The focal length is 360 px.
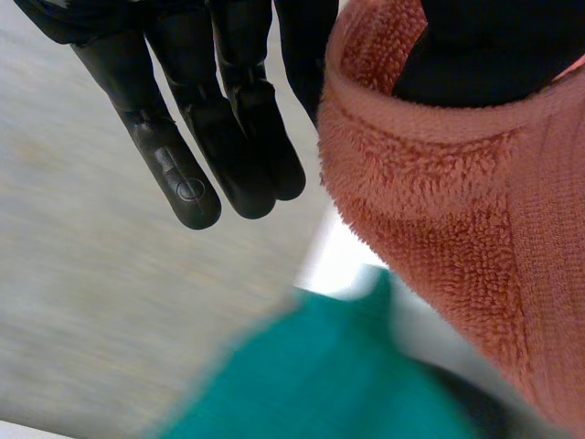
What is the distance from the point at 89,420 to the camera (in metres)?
0.485

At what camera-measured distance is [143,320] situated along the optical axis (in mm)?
502

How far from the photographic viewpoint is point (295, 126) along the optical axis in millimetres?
560

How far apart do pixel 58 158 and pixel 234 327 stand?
0.334m

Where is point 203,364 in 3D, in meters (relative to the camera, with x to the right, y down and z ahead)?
(-0.133, 0.210, 0.530)

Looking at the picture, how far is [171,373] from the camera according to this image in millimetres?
516

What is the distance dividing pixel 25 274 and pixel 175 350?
218 mm

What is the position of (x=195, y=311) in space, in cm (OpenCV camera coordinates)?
(-14.3, 13.0, 52.3)

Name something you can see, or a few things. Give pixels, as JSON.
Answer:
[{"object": "towel", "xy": [439, 210]}]

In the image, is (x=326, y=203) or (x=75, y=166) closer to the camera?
(x=75, y=166)

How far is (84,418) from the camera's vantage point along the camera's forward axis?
0.484m

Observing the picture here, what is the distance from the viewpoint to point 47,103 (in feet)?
1.498

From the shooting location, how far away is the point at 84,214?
0.474m

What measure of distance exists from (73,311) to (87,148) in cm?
21.8

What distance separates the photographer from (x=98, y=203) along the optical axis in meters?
0.479

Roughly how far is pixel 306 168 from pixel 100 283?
0.339 meters
